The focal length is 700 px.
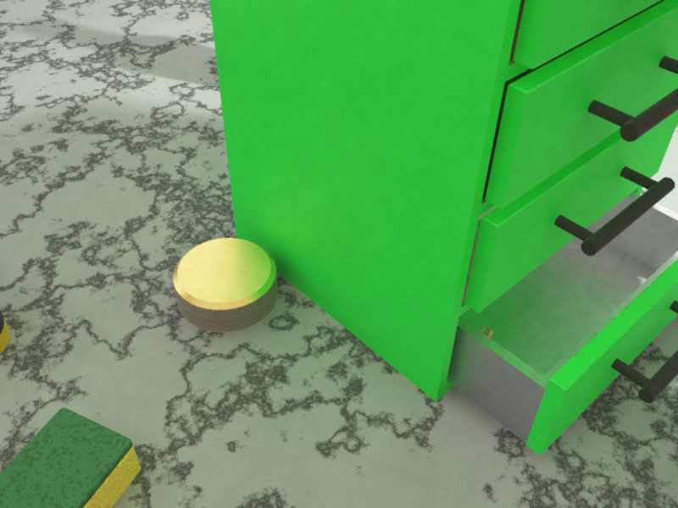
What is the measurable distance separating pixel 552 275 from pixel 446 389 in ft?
0.521

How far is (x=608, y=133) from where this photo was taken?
17.86 inches

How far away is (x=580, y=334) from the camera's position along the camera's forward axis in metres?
0.559

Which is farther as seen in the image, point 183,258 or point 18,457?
point 183,258

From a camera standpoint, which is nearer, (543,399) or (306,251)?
(543,399)

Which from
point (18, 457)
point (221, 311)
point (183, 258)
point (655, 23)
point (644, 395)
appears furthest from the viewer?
point (183, 258)

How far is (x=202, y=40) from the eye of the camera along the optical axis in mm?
959

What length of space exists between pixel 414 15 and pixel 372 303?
0.231 metres

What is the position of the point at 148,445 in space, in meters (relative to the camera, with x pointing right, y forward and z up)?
(-0.135, 0.492, -0.136)

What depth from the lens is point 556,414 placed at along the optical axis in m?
0.446

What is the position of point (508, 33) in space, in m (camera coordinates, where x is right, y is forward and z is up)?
(0.080, 0.328, 0.104)

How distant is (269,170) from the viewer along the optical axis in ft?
1.802

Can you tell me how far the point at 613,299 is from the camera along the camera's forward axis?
0.589m

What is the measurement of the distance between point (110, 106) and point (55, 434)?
482 millimetres

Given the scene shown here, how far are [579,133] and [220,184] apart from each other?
401 millimetres

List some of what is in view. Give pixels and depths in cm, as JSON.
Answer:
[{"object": "can", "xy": [225, 284], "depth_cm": 56.2}]

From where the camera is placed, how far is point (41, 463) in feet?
1.446

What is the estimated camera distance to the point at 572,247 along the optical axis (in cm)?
63.7
